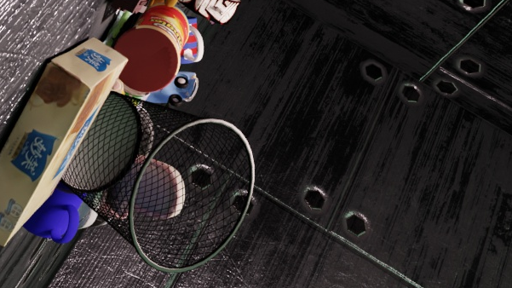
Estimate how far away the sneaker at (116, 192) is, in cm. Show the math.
Opposite edges: (140, 101), (97, 224)
Actual span across the line of sight ~ 23.3 cm
Apparent span = sqrt((140 - 97)**2 + (224 - 101)**2) = 130 px
Focal length ~ 780 px
Depth = focal length * actual span / apparent span = 780 * 23.3 / 130 = 139.8 cm
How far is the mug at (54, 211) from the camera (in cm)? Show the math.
Opposite edges: (69, 188), (31, 233)
Actual span across the line of sight ~ 8.2 cm
Apparent span = sqrt((69 - 31)**2 + (233 - 188)**2) = 59 px
Depth = focal length * actual span / apparent span = 780 * 8.2 / 59 = 108.4 cm
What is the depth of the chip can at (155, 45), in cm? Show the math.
Opposite edges: (150, 6), (150, 93)
Actual span across the line of sight ~ 12.0 cm
Apparent span = 93 - 6 = 87 px
Depth = focal length * actual span / apparent span = 780 * 12.0 / 87 = 107.6 cm
